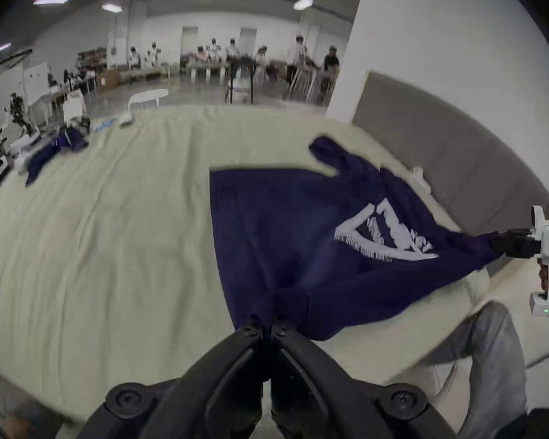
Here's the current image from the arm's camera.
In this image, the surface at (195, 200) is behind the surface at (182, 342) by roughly 17cm.
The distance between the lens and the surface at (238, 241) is 30cm.
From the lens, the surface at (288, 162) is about 52cm away.
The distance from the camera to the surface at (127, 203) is 32cm.
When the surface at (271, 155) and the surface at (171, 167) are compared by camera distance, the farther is the surface at (271, 155).
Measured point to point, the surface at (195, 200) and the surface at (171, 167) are 14cm apart.
